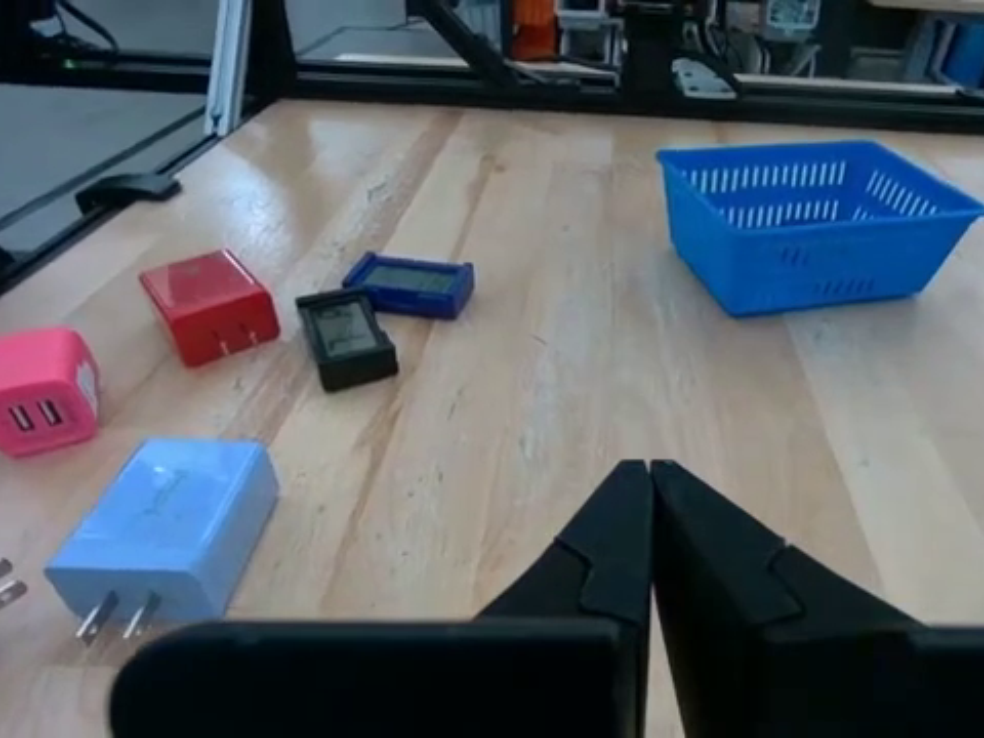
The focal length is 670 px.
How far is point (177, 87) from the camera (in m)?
0.635
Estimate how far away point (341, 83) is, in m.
0.627
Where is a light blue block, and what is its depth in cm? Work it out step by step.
Position in the image: (165, 540)
Edge pixels: (111, 485), (236, 581)
Apparent span = √((236 - 111)² + (581 - 485)²) = 158 px
Physical span ≈ 5.0 cm
Depth = focal length × physical span / apparent span = 670 × 5.0 / 158 = 21.2 cm
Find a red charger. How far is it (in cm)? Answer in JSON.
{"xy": [212, 298], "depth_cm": 30.4}
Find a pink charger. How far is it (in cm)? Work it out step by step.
Position in the image: (33, 402)
Edge pixels: (23, 334), (46, 450)
Apparent span = √((46 - 23)² + (450 - 334)²) = 118 px
Physical span ≈ 4.7 cm
Depth = focal length × physical span / apparent span = 670 × 4.7 / 118 = 26.7 cm
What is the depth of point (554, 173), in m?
0.511
